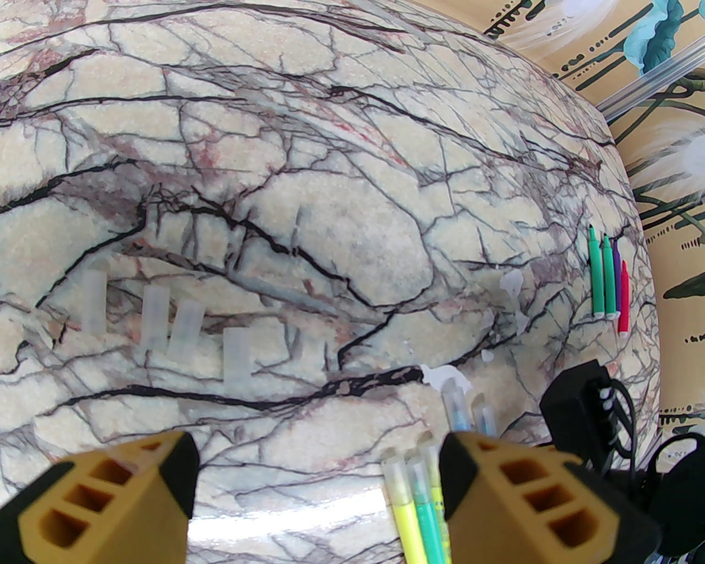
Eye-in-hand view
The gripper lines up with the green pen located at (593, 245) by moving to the right.
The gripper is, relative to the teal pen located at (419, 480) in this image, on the left.
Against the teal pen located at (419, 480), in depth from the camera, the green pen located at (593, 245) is farther.
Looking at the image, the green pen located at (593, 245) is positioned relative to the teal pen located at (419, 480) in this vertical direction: up.
